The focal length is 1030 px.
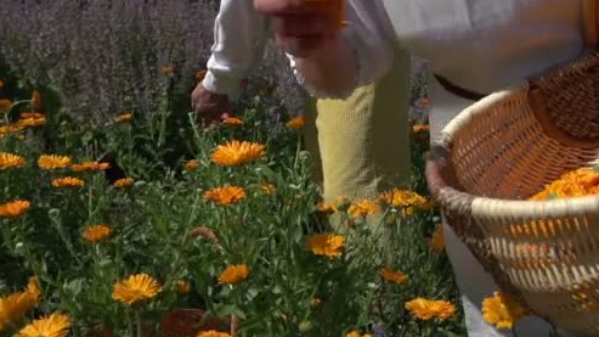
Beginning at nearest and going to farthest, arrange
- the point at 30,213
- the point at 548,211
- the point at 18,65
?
the point at 548,211, the point at 30,213, the point at 18,65

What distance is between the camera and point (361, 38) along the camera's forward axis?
4.78 feet

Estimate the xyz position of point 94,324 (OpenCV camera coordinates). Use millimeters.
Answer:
(-288, 218, 1453)

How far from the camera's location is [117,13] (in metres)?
3.95

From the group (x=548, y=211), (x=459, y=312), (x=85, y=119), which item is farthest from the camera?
(x=85, y=119)

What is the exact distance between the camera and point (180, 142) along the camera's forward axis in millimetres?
3622

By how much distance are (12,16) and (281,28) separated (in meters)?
3.15

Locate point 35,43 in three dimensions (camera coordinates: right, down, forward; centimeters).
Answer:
(-98, -46, 383)

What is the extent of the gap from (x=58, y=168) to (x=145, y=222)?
0.73ft

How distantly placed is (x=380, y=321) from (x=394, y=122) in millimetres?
596

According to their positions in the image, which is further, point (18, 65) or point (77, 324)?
point (18, 65)

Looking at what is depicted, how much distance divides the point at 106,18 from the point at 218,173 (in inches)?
77.0

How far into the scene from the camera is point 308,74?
1.44 m

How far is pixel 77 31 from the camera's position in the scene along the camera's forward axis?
384cm

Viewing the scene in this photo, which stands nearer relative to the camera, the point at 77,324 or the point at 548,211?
the point at 548,211

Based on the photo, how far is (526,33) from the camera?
4.38ft

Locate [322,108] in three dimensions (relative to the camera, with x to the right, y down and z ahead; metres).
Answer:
(0.05, -0.13, 2.19)

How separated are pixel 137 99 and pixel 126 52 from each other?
0.41 m

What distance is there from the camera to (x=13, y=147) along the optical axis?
248cm

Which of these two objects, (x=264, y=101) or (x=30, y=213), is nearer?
(x=30, y=213)

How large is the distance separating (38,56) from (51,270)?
189cm

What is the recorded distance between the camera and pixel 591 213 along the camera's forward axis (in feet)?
3.31

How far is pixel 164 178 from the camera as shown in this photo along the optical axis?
2.63 meters
